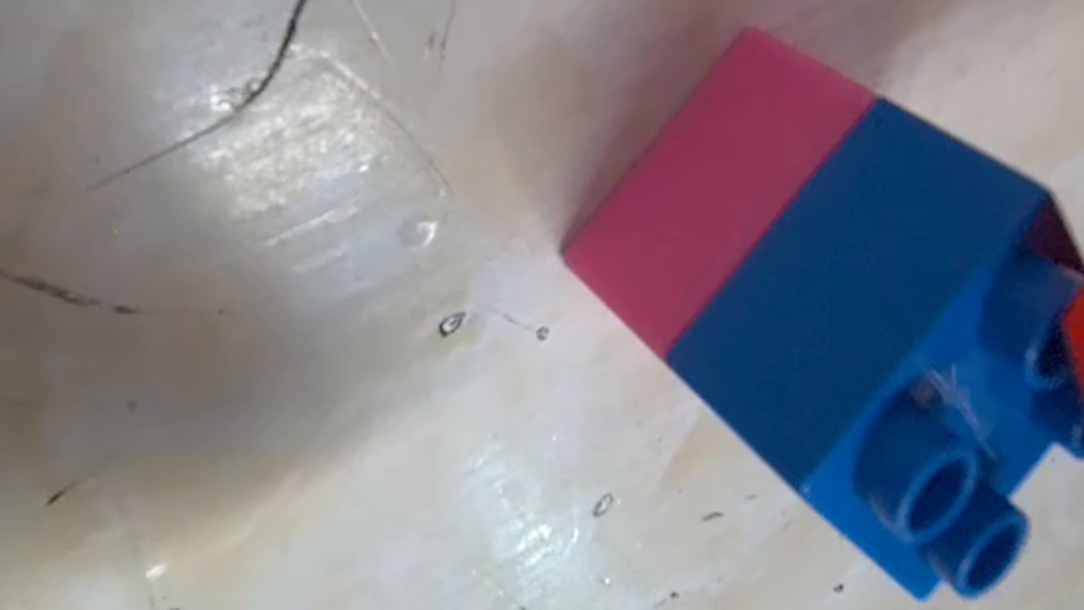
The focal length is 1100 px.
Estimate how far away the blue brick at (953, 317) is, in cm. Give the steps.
Real span ≈ 3.1 cm
Opposite edges: (807, 498), (1050, 199)
Span in the image = √((1050 - 807)² + (498 - 199)²) = 385 px
Depth = focal length · real span / span in the image = 1100 · 3.1 / 385 = 8.9 cm
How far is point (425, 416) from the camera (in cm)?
11.8
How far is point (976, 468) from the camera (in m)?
0.091
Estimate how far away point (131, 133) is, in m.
0.089
